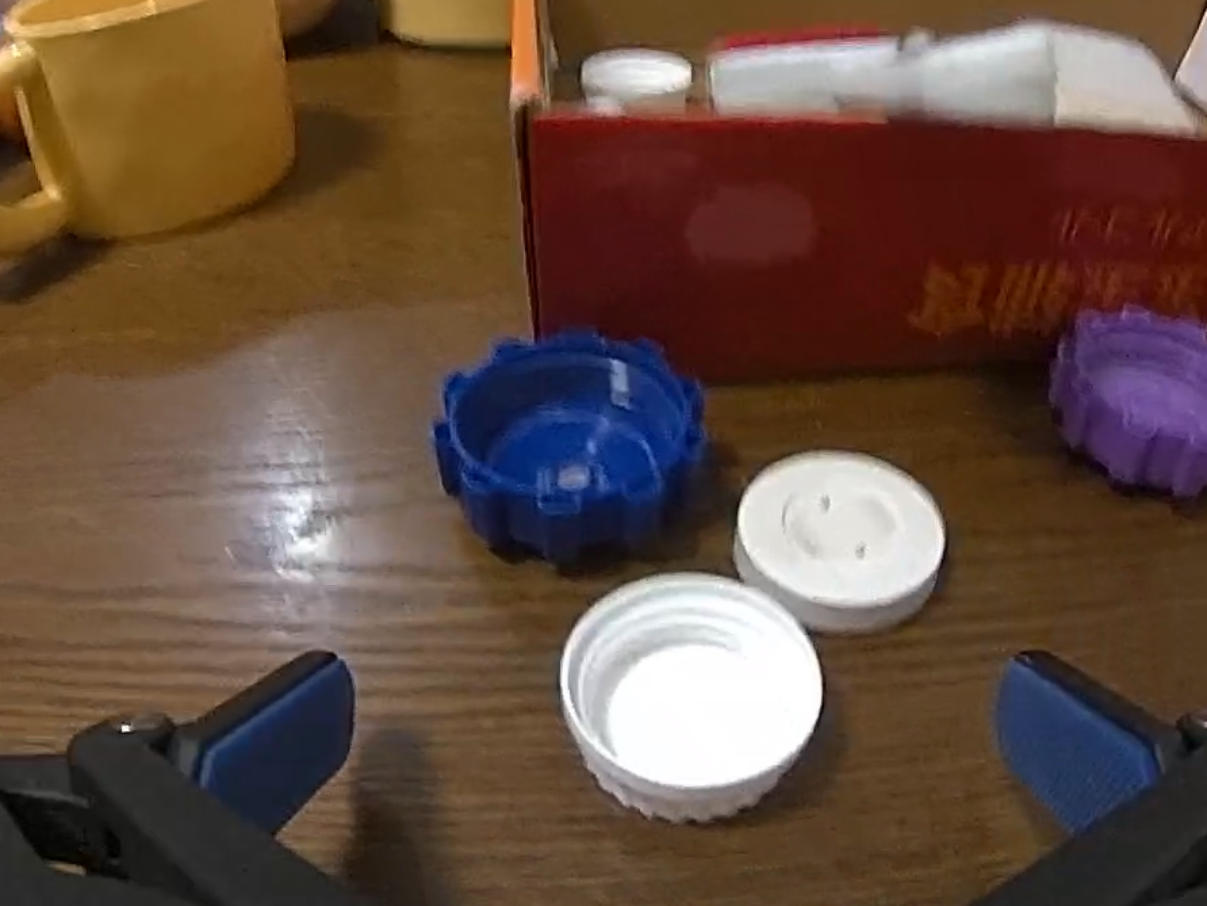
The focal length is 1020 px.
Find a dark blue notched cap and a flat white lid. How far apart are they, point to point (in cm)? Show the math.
Dark blue notched cap: at (570, 444), depth ≈ 21.1 cm
Flat white lid: at (840, 539), depth ≈ 19.1 cm
Difference across the image ≈ 5.7 cm
Depth difference = 21.1 - 19.1 = 2.0 cm
Straight-line distance = √(difference across the image² + depth difference²) = √(5.7² + 2.0²) = 6.0 cm
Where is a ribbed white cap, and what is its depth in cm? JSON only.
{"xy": [692, 698], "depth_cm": 15.9}
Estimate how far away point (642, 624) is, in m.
0.166
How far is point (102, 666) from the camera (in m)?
0.168
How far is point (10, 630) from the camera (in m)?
0.172
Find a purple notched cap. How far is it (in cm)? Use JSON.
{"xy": [1158, 404], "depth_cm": 22.0}
